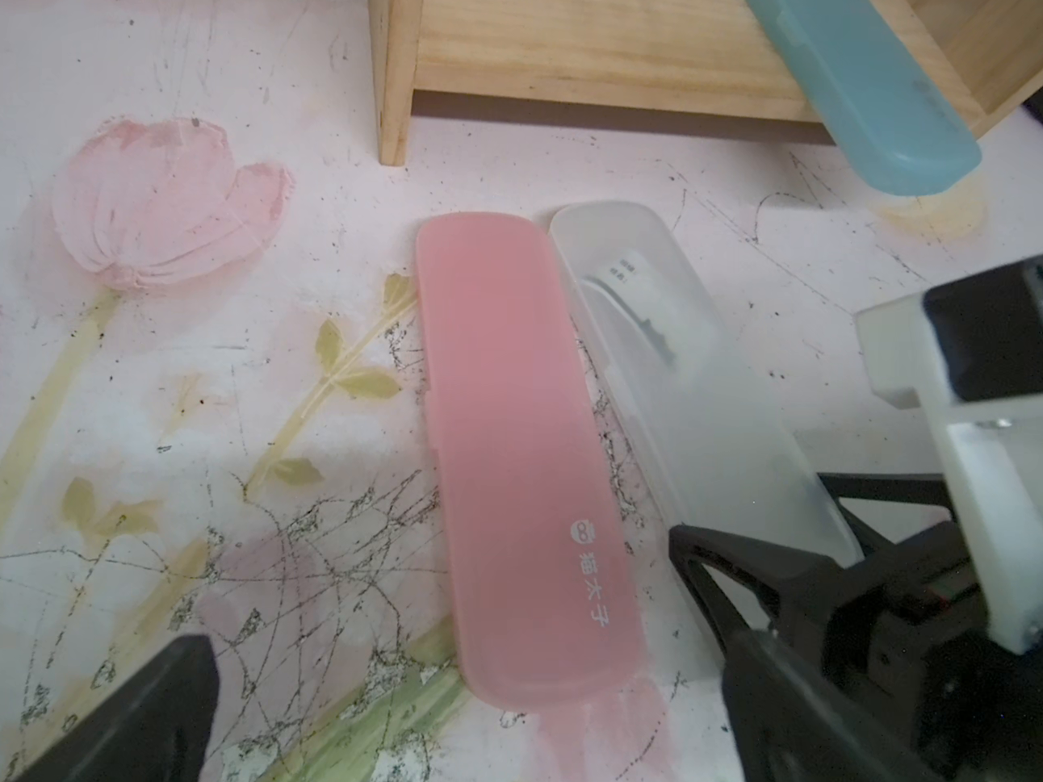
- In the real world, how long is the pink case at [548, 626]? Answer in a sentence.
- That's around 21.4 centimeters.
- how wide the pink case at [548, 626] is? Tell me briefly.
- Looks like 7.5 centimeters.
- Tell me how far into the scene the pink case at [548, 626] sits, measured from the camera. Answer in a sentence.
- I'd say 20.9 centimeters.
